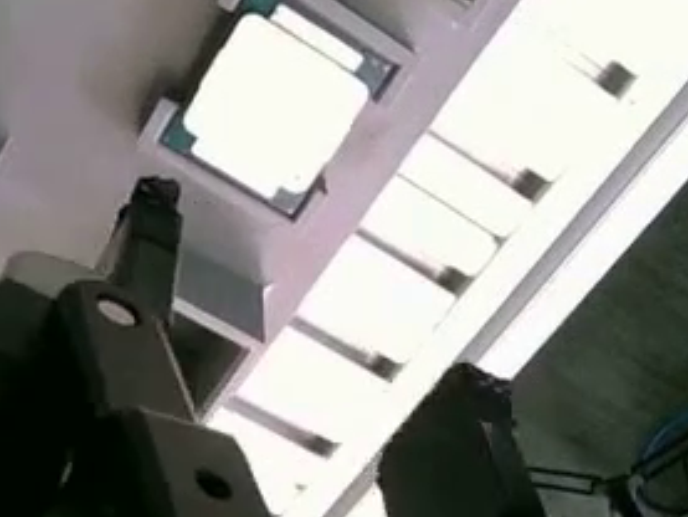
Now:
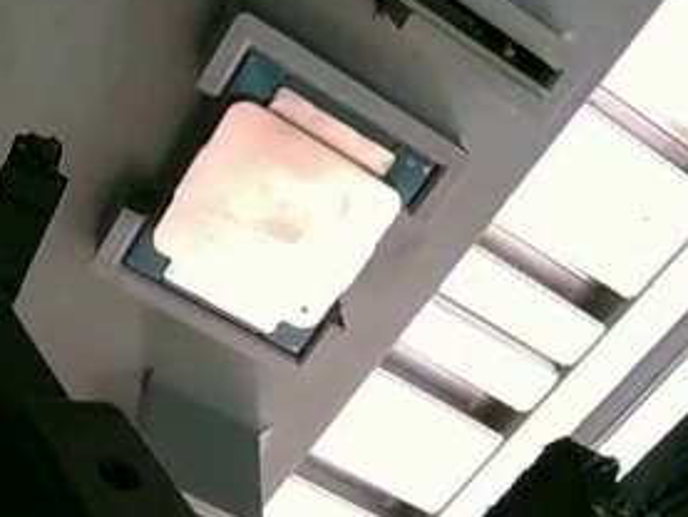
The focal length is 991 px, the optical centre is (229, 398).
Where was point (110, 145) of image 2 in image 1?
[151, 48]
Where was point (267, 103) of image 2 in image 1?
[268, 15]
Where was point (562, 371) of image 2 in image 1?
[499, 242]
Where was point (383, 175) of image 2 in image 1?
[355, 71]
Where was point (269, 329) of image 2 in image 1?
[270, 194]
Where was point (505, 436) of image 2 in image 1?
[456, 296]
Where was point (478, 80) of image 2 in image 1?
[426, 1]
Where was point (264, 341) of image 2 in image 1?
[266, 205]
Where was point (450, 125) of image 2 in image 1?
[405, 35]
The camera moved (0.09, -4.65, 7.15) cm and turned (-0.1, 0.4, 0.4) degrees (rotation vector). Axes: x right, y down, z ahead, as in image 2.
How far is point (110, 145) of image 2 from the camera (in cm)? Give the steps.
In image 1: (151, 48)
Lens distortion: small
Corrected for the turn = (151, 48) rotated by (0.1, -0.4, -0.4) degrees = (142, 46)
Disparity in y = 46 − 145 = -99 px
Pixels from centre = 46 − 398 = -352 px
Depth = (focal length × move down − pixels from centre × move ahead) ÷ disparity = (991 × (-4.65) − (-352) × 7.15) ÷ (-99) = (-4608.15 − (-2516.8)) ÷ (-99) = -2091.35 ÷ (-99) = 21.1 cm
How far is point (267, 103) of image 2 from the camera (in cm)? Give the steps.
In image 1: (268, 15)
Lens distortion: small
Corrected for the turn = (268, 15) rotated by (0.1, -0.4, -0.4) degrees = (258, 13)
Disparity in y = 13 − 103 = -90 px
Pixels from centre = 13 − 398 = -385 px
Depth = (focal length × move down − pixels from centre × move ahead) ÷ disparity = (991 × (-4.65) − (-385) × 7.15) ÷ (-90) = (-4608.15 − (-2752.75)) ÷ (-90) = -1855.4 ÷ (-90) = 20.6 cm
